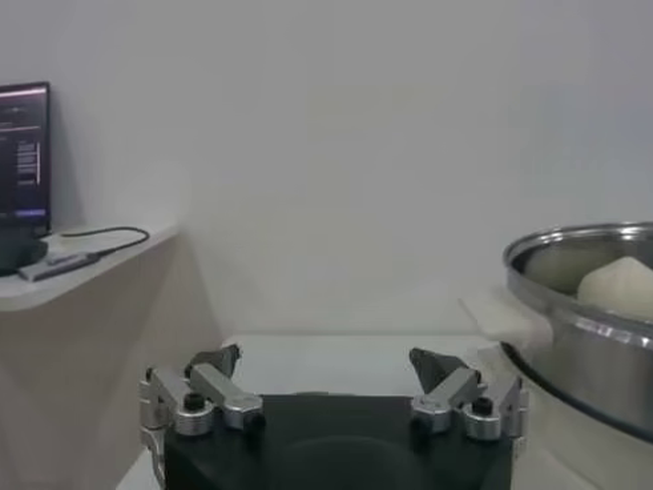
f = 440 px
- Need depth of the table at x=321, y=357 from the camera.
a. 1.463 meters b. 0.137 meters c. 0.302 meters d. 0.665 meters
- d
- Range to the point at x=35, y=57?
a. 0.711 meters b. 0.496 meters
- a
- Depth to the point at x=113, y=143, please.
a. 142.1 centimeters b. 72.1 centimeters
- b
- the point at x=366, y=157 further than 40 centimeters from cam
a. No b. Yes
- b
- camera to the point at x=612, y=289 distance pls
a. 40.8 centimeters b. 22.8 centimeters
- a
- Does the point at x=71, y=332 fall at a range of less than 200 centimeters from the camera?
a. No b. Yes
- b
